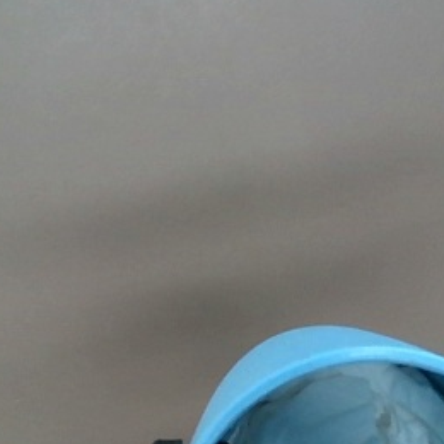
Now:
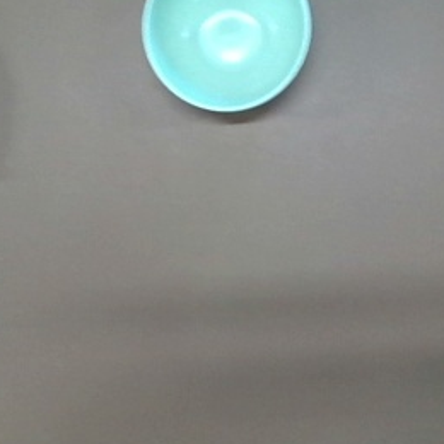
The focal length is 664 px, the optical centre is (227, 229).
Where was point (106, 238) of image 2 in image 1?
[131, 94]
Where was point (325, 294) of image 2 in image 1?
[430, 113]
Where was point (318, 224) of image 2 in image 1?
[409, 20]
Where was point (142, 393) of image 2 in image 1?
[216, 286]
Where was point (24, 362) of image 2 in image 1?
[57, 279]
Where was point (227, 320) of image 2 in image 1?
[310, 171]
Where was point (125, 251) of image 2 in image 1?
[160, 107]
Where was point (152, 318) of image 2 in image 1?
[212, 188]
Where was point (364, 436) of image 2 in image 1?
out of view
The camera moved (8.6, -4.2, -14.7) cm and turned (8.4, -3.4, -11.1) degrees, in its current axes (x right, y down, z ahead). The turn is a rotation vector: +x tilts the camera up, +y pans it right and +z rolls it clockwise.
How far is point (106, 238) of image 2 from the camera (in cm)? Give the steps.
Match in image 1: (131, 94)
Lens distortion: small
Corrected for the turn = (131, 94) rotated by (-8.4, 3.4, 11.1) degrees = (190, 181)
Disparity in x = 190 - 106 = 84 px
Pixels from centre = 190 - 227 = -37 px
Depth = (focal length * move right - pixels from centre * move ahead) / disparity = (664 * 8.6 - (-37) * (-14.7)) / 84 = (5710.4 - 543.9) / 84 = 5166.5 / 84 = 61.5 cm
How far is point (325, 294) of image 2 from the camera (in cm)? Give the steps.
Match in image 1: (430, 113)
Lens distortion: small
Corrected for the turn = (430, 113) rotated by (-8.4, 3.4, 11.1) degrees = (481, 255)
Disparity in x = 481 - 325 = 156 px
Pixels from centre = 481 - 227 = 254 px
Depth = (focal length * move right - pixels from centre * move ahead) / disparity = (664 * 8.6 - 254 * (-14.7)) / 156 = (5710.4 - (-3733.8)) / 156 = 9444.2 / 156 = 60.5 cm
